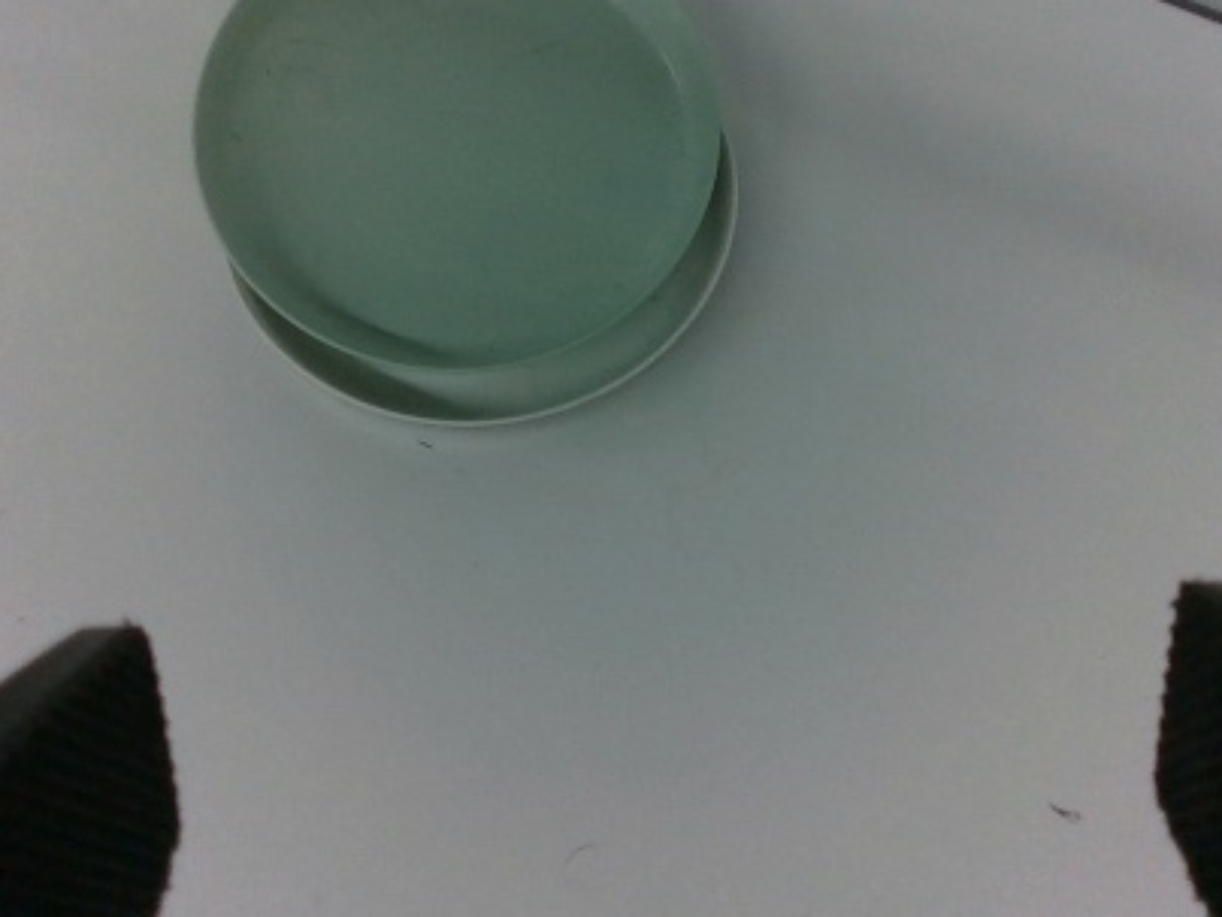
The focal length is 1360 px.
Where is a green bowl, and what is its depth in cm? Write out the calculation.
Pixel: (458, 131)
Endpoints: (204, 202), (721, 116)
Size in the image = √((721 - 204)² + (202 - 116)²) = 524 px
Actual size ≈ 18.6 cm
Distance = focal length · actual size / size in the image = 1360 · 18.6 / 524 = 48.3 cm
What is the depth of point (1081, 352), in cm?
47.8
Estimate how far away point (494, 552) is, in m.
0.46
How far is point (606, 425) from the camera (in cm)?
47.3
